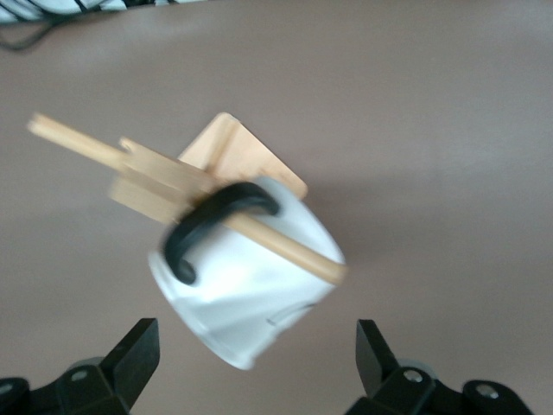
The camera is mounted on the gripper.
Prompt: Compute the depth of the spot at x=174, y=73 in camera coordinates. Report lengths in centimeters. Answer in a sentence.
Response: Its depth is about 46.6 cm.

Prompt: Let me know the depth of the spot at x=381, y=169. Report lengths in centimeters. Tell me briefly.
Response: Somewhere near 48.6 cm.

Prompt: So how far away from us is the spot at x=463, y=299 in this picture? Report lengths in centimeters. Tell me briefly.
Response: About 50.0 cm from the camera.

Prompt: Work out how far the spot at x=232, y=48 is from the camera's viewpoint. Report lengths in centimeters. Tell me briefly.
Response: Somewhere near 46.9 cm.

